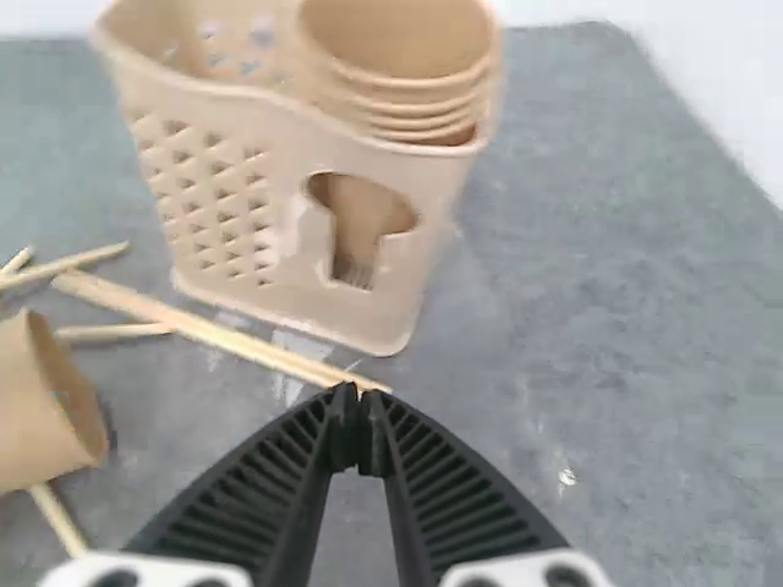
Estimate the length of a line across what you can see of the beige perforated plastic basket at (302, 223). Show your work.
Actual span ~ 13.9 cm
Edge pixels: (122, 102), (443, 228)
Span in the image = sqrt((443 - 122)**2 + (228 - 102)**2) = 345 px
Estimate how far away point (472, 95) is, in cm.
20.4
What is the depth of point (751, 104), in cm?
50.0
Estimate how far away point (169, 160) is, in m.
0.240
